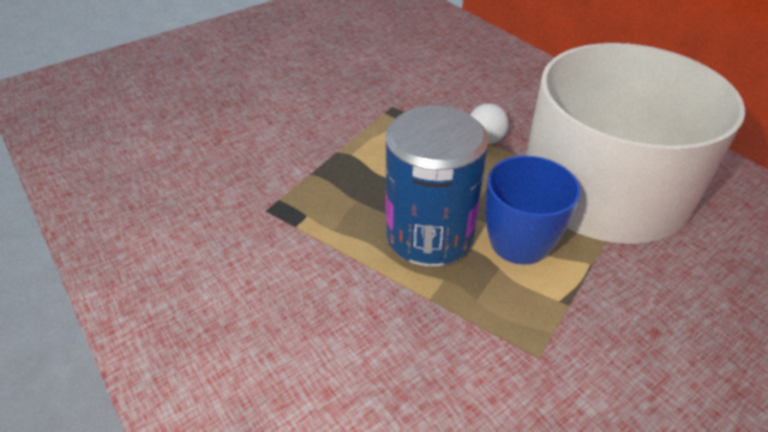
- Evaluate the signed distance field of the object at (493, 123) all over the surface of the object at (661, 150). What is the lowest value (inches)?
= 1.1
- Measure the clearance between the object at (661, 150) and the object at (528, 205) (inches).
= 0.3
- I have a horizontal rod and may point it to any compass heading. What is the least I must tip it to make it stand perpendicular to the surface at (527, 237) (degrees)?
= 6
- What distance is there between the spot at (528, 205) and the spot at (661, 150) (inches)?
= 4.5
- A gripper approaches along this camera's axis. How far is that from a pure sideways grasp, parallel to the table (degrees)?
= 45
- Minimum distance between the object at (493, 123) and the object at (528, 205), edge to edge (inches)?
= 3.6
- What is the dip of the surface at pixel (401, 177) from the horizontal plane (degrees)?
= 90
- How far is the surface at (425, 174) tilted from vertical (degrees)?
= 0
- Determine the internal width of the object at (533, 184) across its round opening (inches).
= 2.6
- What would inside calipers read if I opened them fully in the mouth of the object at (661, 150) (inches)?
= 5.8
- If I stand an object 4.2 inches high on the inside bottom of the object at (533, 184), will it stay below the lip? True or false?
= False.
